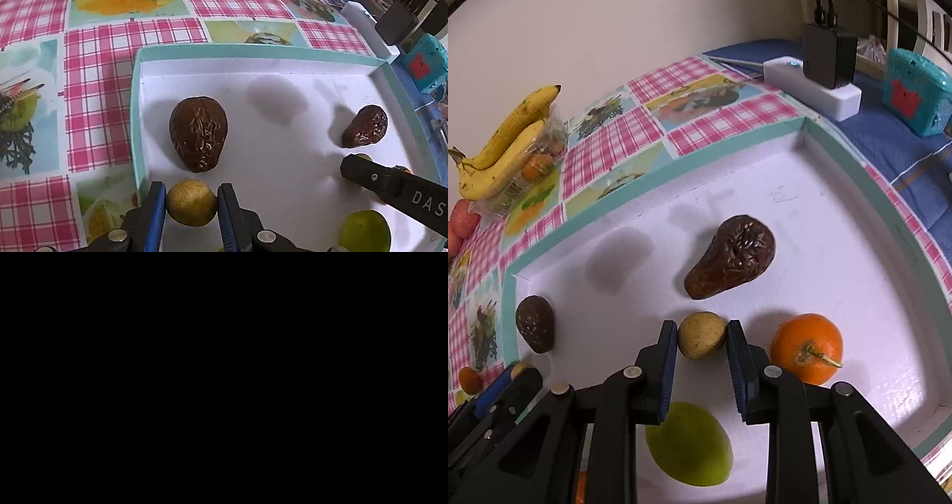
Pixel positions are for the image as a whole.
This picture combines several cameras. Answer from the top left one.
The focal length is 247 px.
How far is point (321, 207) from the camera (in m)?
0.153
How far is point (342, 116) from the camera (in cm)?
19.9
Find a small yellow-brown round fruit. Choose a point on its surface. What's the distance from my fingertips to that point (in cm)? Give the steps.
Where the fingertips would meet: pixel (188, 187), depth ≈ 13.1 cm
Small yellow-brown round fruit: pixel (191, 202), depth ≈ 10.8 cm
Ahead = object depth − fingertip depth = 10.8 − 13.1 = -2.3 cm
Right of the fingertips ≈ 0.2 cm
Down from the fingertips ≈ 0.1 cm
Total distance = √(ahead² + right² + down²) = √((-2.3)² + 0.2² + 0.1²) = 2.3 cm
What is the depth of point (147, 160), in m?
0.149
